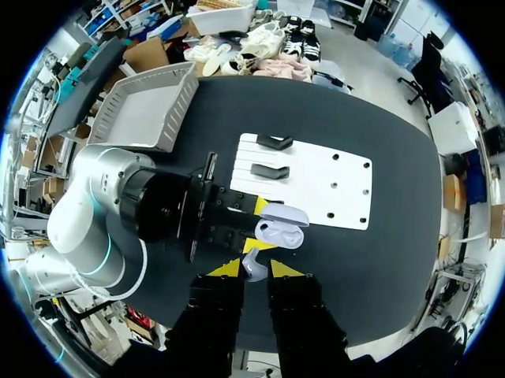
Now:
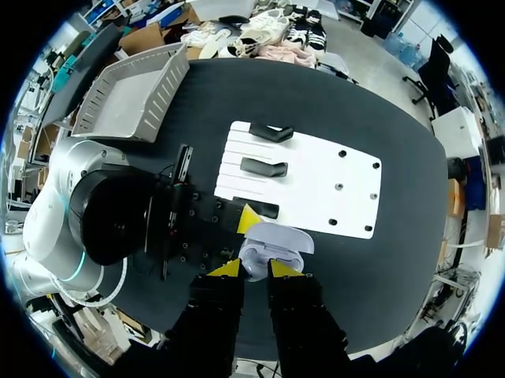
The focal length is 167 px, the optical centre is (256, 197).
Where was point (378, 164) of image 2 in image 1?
[368, 164]
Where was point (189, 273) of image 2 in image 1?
[206, 267]
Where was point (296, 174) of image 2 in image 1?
[296, 176]
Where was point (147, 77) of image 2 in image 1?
[158, 92]
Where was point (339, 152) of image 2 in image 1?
[333, 155]
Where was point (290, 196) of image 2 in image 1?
[293, 193]
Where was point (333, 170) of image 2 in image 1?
[328, 171]
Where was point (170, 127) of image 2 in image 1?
[185, 139]
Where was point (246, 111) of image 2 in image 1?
[252, 123]
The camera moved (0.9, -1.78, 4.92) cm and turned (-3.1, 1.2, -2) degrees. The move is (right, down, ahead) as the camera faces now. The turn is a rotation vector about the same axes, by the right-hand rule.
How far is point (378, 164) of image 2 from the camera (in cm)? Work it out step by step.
Match in image 1: (368, 164)
Lens distortion: too large to triangulate
Depth ≈ 25.2 cm
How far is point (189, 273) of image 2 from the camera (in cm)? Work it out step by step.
Match in image 1: (206, 267)
Lens distortion: too large to triangulate
Depth ≈ 27.1 cm
